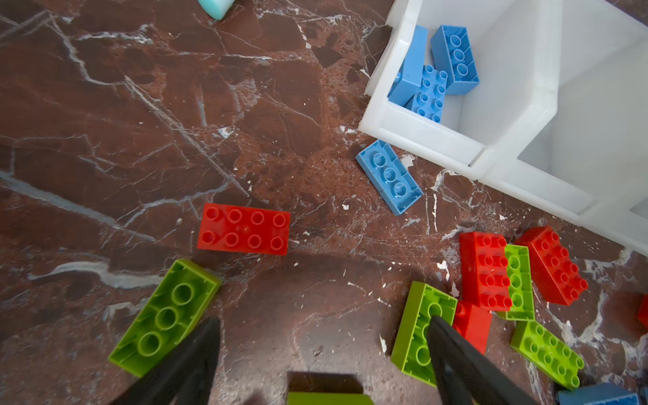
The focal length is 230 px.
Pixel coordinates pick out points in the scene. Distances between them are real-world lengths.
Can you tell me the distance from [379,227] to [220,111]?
0.174 m

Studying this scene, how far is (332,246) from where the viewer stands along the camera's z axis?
7.86 inches

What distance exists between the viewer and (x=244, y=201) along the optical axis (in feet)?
0.630

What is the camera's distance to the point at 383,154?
21.4cm

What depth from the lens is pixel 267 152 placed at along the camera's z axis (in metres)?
0.204

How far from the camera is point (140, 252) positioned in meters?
0.171

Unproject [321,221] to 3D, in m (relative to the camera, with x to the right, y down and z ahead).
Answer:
(-0.001, 0.017, 0.202)

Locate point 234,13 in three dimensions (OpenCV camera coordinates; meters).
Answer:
(-0.087, -0.173, 0.223)

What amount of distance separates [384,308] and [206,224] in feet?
0.522

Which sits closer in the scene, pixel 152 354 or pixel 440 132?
pixel 152 354

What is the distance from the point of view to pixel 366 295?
197mm

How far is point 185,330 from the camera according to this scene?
5.83 inches

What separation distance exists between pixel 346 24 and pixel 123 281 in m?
0.301

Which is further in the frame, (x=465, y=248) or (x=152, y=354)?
(x=465, y=248)

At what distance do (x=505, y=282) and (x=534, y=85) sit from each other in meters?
0.153

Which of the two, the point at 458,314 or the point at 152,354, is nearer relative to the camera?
the point at 152,354

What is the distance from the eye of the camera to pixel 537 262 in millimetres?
220
